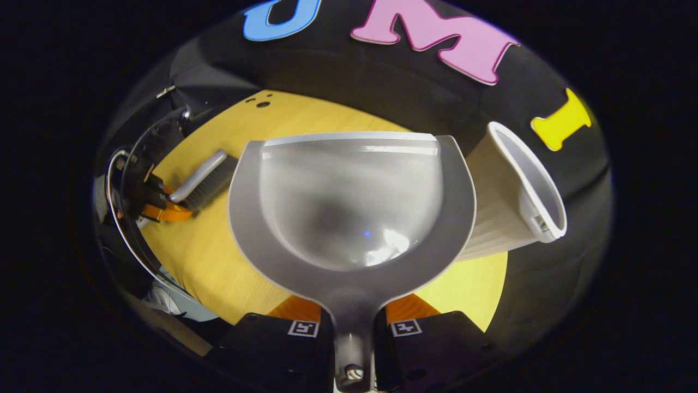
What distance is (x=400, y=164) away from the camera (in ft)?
0.502

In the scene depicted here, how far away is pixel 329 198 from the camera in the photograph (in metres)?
0.152

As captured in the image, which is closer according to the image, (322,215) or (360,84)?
(322,215)

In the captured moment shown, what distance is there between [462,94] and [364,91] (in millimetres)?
276

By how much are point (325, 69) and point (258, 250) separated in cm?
55.7

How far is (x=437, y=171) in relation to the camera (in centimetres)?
15.1

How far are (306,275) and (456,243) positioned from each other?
0.374ft

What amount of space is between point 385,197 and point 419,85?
0.395 metres

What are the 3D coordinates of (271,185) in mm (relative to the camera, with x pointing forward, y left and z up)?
(155, 75, 17)

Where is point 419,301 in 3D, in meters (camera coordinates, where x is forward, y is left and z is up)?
(0.085, -0.043, -0.070)

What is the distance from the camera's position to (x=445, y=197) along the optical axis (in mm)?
142

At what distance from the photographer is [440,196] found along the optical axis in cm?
14.6

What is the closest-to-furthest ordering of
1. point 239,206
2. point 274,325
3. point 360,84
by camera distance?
1. point 274,325
2. point 239,206
3. point 360,84

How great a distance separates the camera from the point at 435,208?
0.470ft

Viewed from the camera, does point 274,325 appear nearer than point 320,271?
Yes

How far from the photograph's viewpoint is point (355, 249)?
0.457 feet

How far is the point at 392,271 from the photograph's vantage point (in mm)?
121

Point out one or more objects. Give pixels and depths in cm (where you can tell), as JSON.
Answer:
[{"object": "white ribbed garbage bin", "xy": [512, 197]}, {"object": "grey dustpan", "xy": [349, 201], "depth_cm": 15.1}, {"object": "broom", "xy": [204, 177]}]
